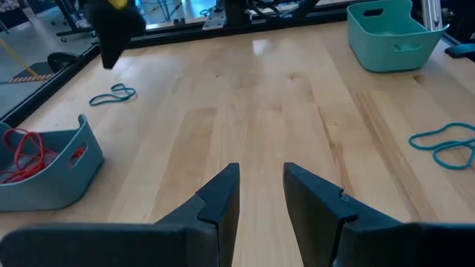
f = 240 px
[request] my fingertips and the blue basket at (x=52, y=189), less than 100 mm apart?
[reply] nope
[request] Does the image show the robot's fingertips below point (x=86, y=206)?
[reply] nope
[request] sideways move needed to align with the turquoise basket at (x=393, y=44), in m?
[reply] right 0.196 m
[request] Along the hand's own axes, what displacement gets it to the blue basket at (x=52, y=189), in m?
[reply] left 0.194 m / down 0.074 m / forward 0.104 m
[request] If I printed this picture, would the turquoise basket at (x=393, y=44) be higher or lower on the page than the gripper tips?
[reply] higher
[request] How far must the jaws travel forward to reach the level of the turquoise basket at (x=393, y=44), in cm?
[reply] roughly 24.7 cm
